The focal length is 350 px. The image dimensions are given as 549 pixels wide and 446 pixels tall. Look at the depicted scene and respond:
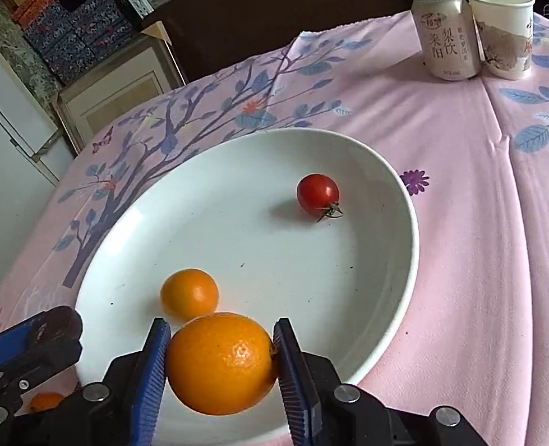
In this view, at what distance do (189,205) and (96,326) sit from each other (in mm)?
136

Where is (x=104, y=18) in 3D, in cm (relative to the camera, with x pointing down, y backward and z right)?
(-83.8, -108.2, -64.0)

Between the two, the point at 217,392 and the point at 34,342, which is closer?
the point at 217,392

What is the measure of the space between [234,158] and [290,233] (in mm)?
99

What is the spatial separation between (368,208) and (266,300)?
3.53 inches

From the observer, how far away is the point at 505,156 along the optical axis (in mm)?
216

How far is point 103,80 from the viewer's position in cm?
115.2

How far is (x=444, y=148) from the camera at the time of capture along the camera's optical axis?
248mm

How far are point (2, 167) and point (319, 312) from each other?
4.753 ft

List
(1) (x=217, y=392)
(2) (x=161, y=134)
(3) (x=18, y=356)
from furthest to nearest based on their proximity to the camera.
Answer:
(2) (x=161, y=134), (3) (x=18, y=356), (1) (x=217, y=392)

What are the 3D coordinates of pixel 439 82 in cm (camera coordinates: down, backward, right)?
(-14.6, -31.1, 17.6)

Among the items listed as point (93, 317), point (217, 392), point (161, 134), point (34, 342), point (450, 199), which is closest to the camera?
point (217, 392)

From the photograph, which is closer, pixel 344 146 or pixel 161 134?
pixel 344 146

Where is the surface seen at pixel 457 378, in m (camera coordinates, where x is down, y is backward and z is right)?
(0.075, -0.144, 0.095)

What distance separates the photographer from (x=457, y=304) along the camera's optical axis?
6.68 inches

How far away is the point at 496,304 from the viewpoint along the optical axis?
159 mm

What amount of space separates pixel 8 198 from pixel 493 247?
151.0cm

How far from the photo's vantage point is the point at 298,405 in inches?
2.98

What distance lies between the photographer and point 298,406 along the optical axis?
0.076 meters

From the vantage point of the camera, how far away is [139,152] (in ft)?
1.561

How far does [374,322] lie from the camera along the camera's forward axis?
0.162 metres

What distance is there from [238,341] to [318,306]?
10.8cm
